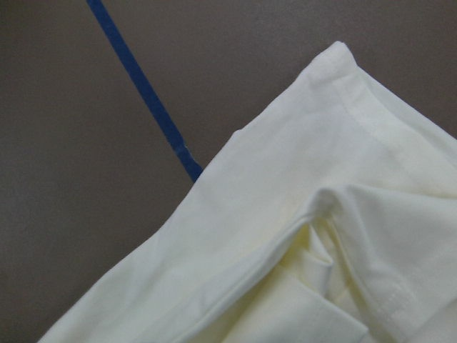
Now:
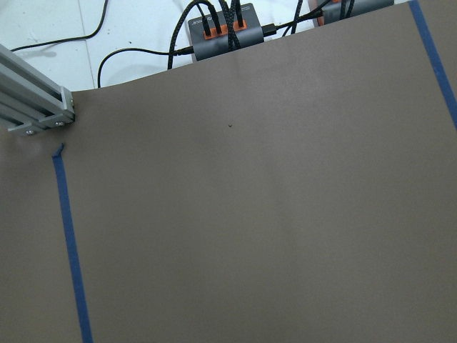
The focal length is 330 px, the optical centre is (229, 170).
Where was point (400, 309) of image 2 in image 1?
out of view
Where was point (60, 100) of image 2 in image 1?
out of view
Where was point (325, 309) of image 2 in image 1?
out of view
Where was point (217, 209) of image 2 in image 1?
out of view
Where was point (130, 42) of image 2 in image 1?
out of view
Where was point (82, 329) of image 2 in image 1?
[129, 75]
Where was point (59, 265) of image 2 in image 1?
[78, 18]
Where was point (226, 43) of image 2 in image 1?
out of view
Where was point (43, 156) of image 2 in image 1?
out of view
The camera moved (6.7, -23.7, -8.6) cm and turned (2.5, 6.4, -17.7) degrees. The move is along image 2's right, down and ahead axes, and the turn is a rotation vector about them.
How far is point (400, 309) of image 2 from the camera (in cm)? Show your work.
Same point in image 1: out of view, so can't triangulate
Depth ≈ 29.7 cm
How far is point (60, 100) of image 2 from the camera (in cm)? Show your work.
Same point in image 1: out of view, so can't triangulate
Depth ≈ 34.1 cm
